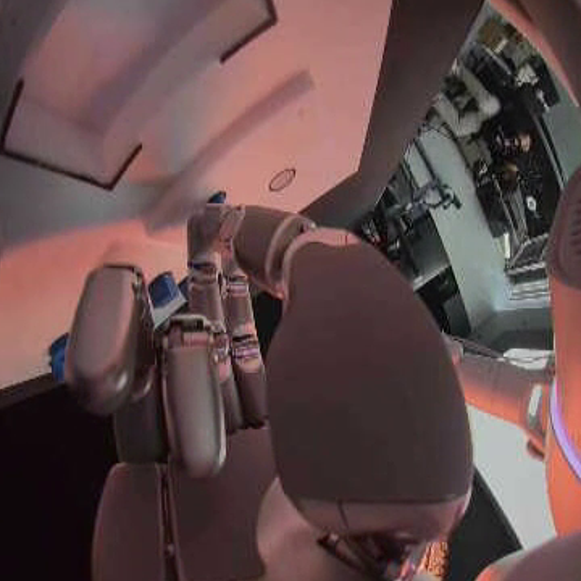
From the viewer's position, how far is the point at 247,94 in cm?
7.9

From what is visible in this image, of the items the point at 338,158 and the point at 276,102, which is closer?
the point at 276,102

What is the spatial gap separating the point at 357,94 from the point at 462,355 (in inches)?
18.45

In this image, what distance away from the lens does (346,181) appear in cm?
25.3

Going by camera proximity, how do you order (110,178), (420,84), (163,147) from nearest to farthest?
(110,178)
(163,147)
(420,84)

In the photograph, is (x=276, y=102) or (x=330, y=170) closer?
(x=276, y=102)

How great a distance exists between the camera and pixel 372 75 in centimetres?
10.5

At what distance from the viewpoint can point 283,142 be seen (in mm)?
118

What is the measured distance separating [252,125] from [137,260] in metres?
0.10

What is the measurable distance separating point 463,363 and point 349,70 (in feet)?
1.57

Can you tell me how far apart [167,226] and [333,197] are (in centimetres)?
22.2

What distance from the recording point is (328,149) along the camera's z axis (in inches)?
6.31

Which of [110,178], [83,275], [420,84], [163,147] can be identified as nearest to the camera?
[110,178]

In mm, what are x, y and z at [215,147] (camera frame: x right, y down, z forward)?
(-35, -55, 92)

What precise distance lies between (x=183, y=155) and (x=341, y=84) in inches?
3.62

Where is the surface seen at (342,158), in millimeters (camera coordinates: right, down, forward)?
(51, -101, 191)

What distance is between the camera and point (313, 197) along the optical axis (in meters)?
0.24

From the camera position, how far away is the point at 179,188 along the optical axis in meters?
0.10

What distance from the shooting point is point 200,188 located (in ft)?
0.35

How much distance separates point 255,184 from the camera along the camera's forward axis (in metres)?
0.14

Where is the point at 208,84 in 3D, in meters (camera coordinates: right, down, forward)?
(-0.029, -0.061, 0.063)

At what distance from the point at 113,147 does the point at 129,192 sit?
4.1 cm
